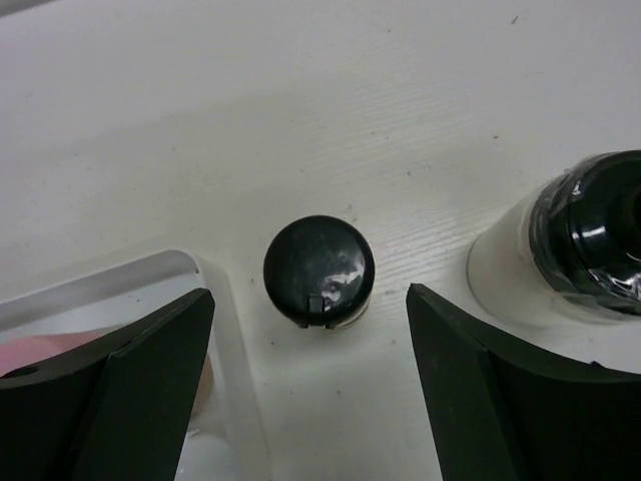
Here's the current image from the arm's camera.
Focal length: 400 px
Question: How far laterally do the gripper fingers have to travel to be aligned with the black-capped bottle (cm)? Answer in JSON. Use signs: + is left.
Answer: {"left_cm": -0.4}

